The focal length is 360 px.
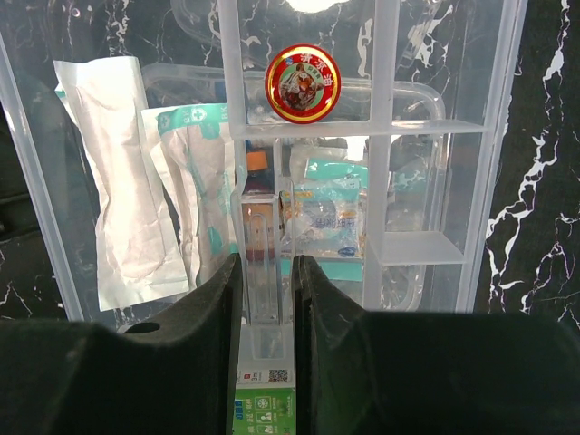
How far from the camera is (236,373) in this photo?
4.53 inches

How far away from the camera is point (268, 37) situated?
0.340 metres

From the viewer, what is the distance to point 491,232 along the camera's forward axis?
0.356 m

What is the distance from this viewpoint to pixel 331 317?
8.0 cm

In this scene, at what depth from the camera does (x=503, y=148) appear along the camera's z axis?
0.343 meters

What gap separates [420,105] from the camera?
34.3 cm

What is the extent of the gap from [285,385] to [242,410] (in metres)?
0.021

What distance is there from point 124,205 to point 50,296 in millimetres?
354

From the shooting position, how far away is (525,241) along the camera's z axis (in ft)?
1.166

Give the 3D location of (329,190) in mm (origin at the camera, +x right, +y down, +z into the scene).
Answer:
(35, -27, 323)

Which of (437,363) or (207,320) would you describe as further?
(207,320)

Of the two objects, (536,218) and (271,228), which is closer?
(271,228)

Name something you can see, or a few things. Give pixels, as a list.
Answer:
- clear tray insert (381,127)
- red round tin (302,82)

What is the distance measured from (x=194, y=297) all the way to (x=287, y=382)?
8.0cm

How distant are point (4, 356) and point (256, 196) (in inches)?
4.43

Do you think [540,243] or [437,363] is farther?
[540,243]

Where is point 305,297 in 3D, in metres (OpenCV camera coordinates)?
(0.004, 0.021, 0.100)

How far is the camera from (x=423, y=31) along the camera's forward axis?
33.0 cm
